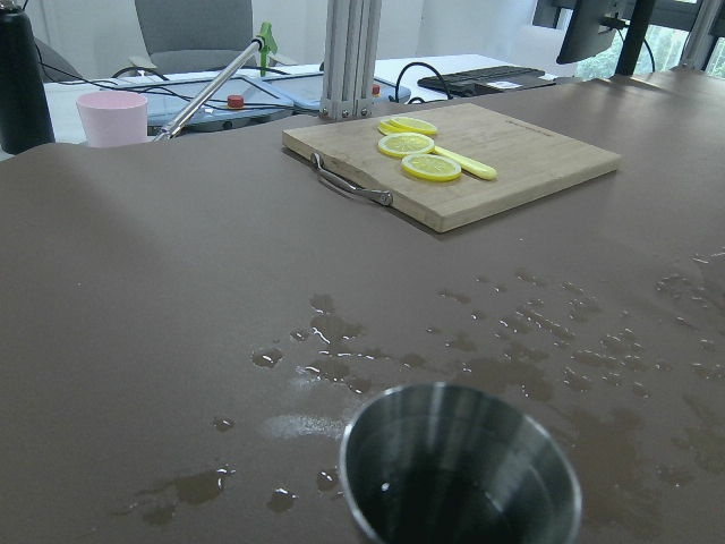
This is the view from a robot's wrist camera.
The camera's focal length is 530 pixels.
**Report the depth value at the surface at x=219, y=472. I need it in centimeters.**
roughly 22.9cm

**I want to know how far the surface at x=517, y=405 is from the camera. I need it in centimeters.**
roughly 28.2cm

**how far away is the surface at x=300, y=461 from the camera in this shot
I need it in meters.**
roughly 0.238m

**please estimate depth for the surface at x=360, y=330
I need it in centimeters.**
roughly 32.2cm

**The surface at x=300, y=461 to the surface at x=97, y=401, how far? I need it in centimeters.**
roughly 10.4cm

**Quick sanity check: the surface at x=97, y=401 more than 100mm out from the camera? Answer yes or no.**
yes

